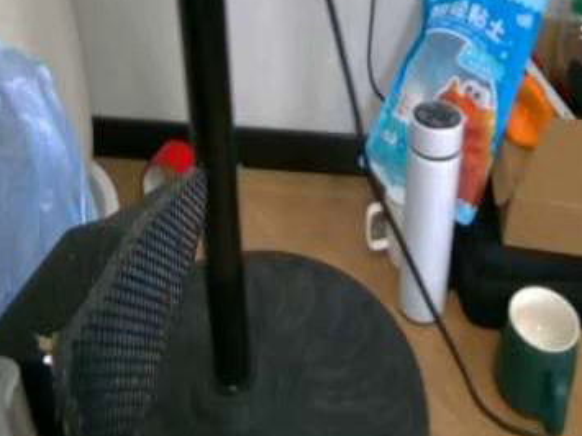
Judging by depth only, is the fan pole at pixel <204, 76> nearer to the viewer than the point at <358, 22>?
yes
